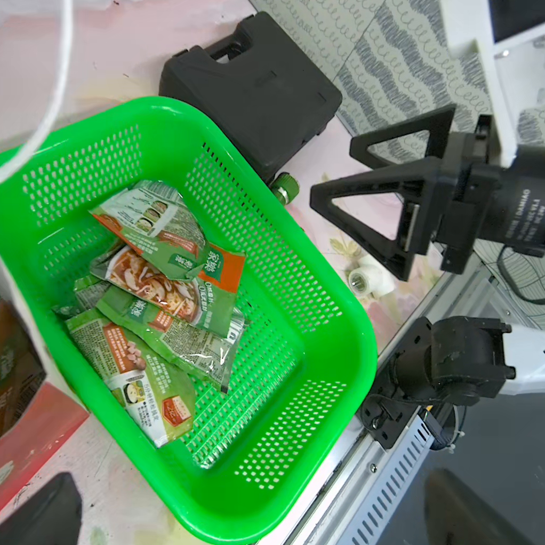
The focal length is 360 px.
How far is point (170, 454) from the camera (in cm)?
36.9
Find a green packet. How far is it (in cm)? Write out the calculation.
Location: (150, 387)
Endpoints: (87, 311), (188, 431)
Apparent span = √((188 − 87)² + (431 − 311)²) = 157 px
Real span ≈ 13.5 cm
Depth = focal length × real span ÷ apparent span = 360 × 13.5 ÷ 157 = 31.0 cm
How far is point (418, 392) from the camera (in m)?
0.454
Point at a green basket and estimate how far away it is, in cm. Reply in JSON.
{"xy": [232, 474], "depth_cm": 37.1}
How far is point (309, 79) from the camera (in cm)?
55.3
